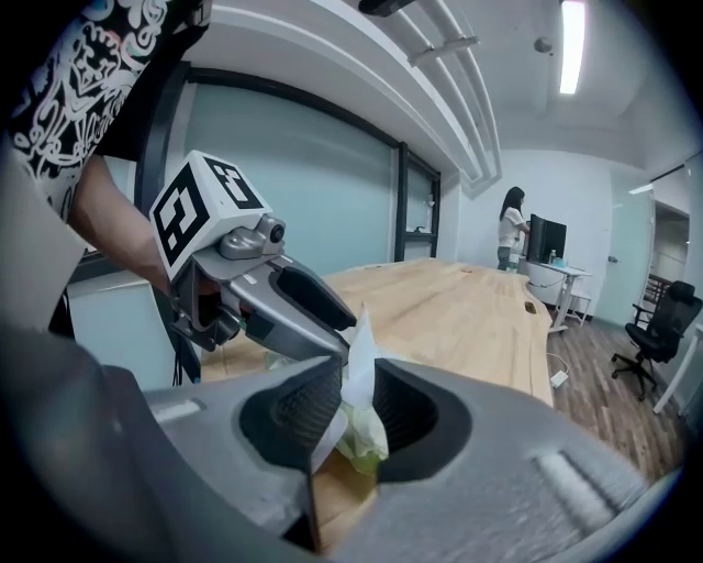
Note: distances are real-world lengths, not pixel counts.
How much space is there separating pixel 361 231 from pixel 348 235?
13.9cm

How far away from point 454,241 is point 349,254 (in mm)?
1517

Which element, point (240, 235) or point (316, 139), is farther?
point (316, 139)

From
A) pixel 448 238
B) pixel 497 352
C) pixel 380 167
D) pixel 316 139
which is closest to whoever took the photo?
pixel 497 352

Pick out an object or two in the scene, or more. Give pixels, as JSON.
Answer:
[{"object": "pack", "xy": [365, 441]}, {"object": "upright wipe", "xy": [358, 346]}]

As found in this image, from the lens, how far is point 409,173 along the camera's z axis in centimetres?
155.4

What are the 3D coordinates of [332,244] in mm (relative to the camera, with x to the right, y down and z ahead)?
(-160, -222, 1129)

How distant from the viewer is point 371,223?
134.2cm

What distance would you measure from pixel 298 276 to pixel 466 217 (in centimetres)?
321.5

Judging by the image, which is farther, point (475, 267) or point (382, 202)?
point (382, 202)

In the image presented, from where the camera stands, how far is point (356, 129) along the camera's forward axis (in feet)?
3.344

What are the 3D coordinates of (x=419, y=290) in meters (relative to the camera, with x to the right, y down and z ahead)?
(0.208, 0.046, 0.522)

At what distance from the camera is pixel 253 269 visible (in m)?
0.115

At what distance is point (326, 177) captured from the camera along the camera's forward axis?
980mm

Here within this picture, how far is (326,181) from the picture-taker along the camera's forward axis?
987 millimetres

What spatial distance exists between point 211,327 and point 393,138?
1730 millimetres

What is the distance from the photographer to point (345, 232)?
1.183 meters

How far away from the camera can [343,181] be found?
107.0 centimetres
